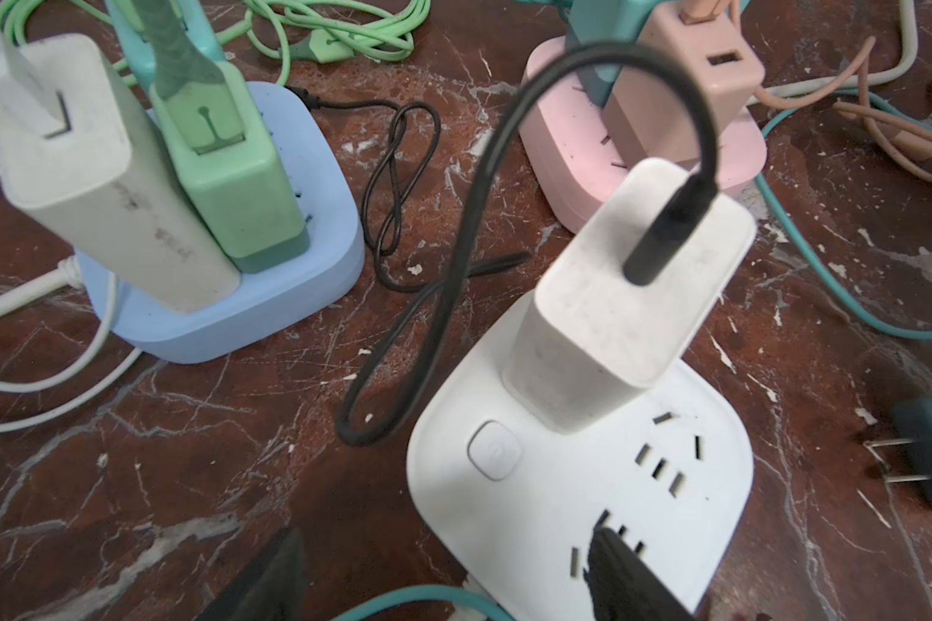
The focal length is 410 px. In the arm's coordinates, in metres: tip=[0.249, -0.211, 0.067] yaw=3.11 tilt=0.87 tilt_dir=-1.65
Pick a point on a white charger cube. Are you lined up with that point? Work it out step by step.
White charger cube: pixel (90, 178)
Where the gripper would land, going straight down: (436, 545)
Gap right in the image ~ -0.078 m
Gap up in the image ~ 0.071 m
Image right, in the arm's axes = (cos(yaw), sin(yaw)) = (cos(3.11), sin(3.11)) = (-1.000, 0.032)
Image up, in the arm's axes = (-sin(yaw), cos(yaw)) = (-0.032, -1.000)
Move = gap right * image right + gap up * image up = -0.078 * (-1.000, 0.032) + 0.071 * (-0.032, -1.000) = (0.076, -0.073) m
Goal = tip + move = (0.249, -0.211) + (0.076, -0.073) = (0.325, -0.284) m
Length of the move = sqrt(0.076**2 + (-0.073)**2) = 0.105 m
Lined up (within 0.02 m)? 0.105 >= 0.02, so no
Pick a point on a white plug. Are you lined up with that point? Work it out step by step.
White plug: pixel (604, 332)
Where the gripper would land, going straight down: (436, 545)
Gap right in the image ~ 0.033 m
Gap up in the image ~ 0.041 m
Image right, in the arm's axes = (cos(yaw), sin(yaw)) = (cos(3.11), sin(3.11)) = (-1.000, 0.032)
Image up, in the arm's axes = (-sin(yaw), cos(yaw)) = (-0.032, -1.000)
Move = gap right * image right + gap up * image up = 0.033 * (-1.000, 0.032) + 0.041 * (-0.032, -1.000) = (-0.034, -0.040) m
Goal = tip + move = (0.249, -0.211) + (-0.034, -0.040) = (0.215, -0.251) m
Length of the move = sqrt((-0.034)**2 + (-0.040)**2) = 0.052 m
Lined up (within 0.02 m)? 0.052 >= 0.02, so no
